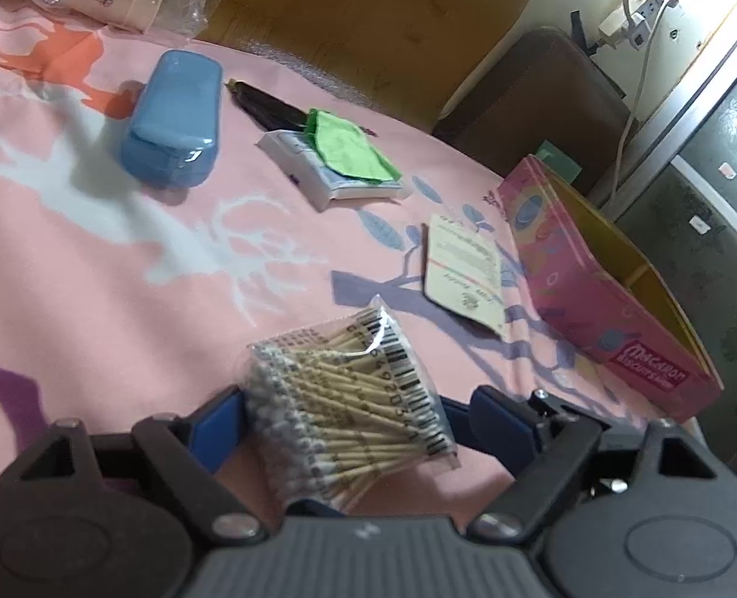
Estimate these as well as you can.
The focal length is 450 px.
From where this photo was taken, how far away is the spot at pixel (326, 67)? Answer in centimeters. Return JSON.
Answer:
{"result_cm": 52.3}
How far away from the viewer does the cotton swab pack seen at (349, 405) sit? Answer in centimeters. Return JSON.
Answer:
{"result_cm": 14.3}
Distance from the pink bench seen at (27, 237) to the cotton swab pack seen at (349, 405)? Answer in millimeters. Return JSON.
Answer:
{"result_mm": 147}
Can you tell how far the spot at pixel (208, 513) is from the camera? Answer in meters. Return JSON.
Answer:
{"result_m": 0.063}
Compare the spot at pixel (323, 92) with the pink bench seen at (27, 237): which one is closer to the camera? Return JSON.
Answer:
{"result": "pink bench seen at (27, 237)"}
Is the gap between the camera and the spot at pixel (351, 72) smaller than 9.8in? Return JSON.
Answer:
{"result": false}
